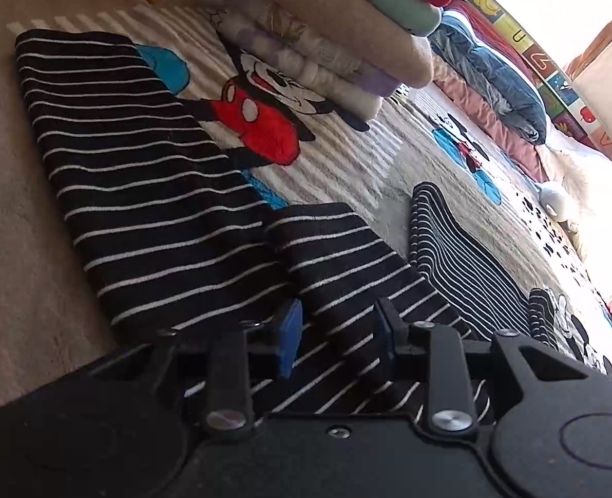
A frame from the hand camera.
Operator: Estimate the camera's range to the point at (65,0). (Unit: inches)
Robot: ~9.0 inches
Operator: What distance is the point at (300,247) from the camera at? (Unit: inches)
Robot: ~7.6 inches
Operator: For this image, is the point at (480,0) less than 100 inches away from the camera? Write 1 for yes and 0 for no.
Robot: 1
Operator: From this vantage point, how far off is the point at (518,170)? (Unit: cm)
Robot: ~102.7 centimetres
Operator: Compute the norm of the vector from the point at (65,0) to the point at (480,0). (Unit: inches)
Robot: ~62.8 inches
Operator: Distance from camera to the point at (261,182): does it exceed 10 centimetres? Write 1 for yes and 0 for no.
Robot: 1
